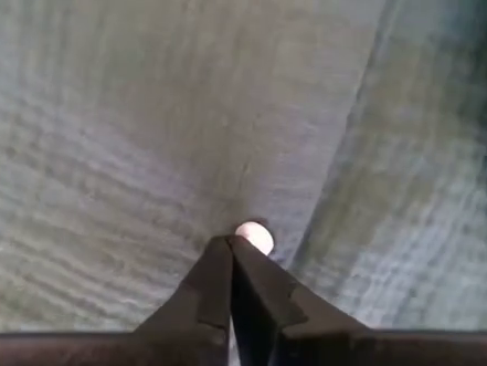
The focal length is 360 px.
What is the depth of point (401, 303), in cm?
11.2
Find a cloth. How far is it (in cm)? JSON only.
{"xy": [81, 128], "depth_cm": 9.9}
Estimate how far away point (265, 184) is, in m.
0.104
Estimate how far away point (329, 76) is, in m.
0.097
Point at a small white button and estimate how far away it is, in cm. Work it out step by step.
Location: (250, 229)
Endpoints: (242, 225), (273, 246)
Size in pixels = √((273 - 242)² + (246 - 225)²) = 37 px
Physical size ≈ 1.1 cm
Distance = focal length · physical size / size in pixels = 360 · 1.1 / 37 = 10.7 cm
